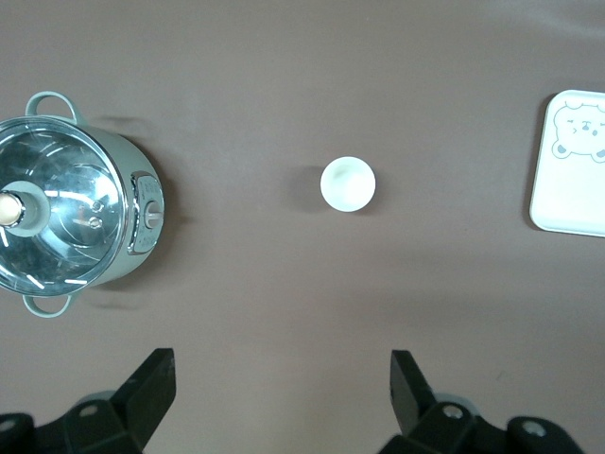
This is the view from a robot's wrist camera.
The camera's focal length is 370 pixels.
How far must the end effector move forward until its tips are level with the white cup seen at (347, 179), in centimeters?
38.4cm

Which way and how far, horizontally and vertically, to line the fingers up with the white cup seen at (347, 179), in centimeters?
7.1cm right, then 10.5cm up

